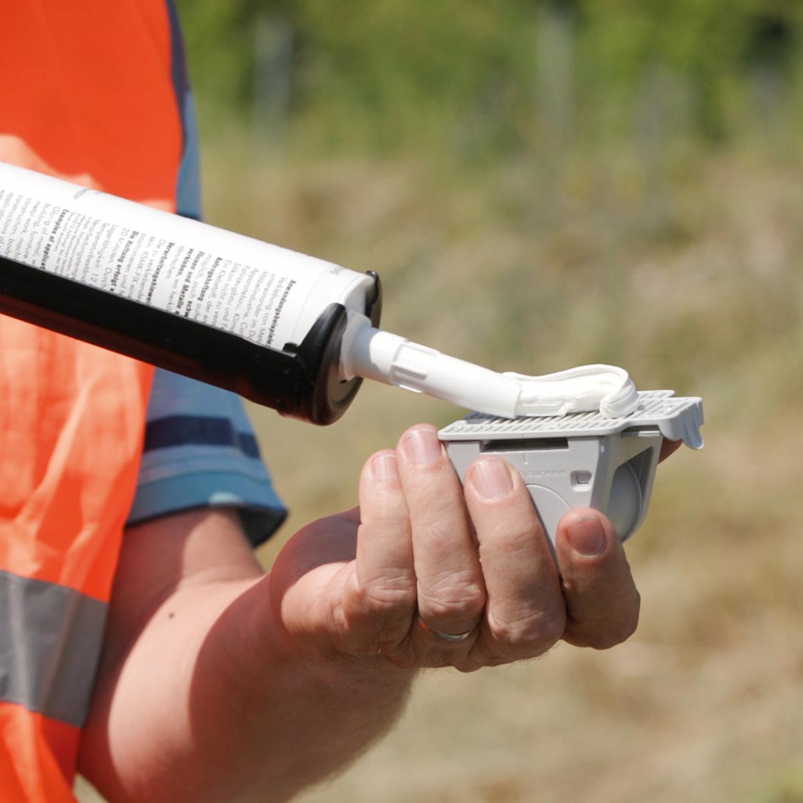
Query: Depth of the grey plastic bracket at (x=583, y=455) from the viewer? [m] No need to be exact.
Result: 0.50
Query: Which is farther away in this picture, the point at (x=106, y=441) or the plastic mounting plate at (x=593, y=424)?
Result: point at (x=106, y=441)
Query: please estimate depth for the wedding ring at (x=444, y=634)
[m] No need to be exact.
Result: 0.53
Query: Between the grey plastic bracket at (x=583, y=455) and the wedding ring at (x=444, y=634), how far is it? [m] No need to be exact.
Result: 0.08
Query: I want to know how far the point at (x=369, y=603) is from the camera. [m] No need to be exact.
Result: 0.53
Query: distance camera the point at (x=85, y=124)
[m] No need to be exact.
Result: 0.68
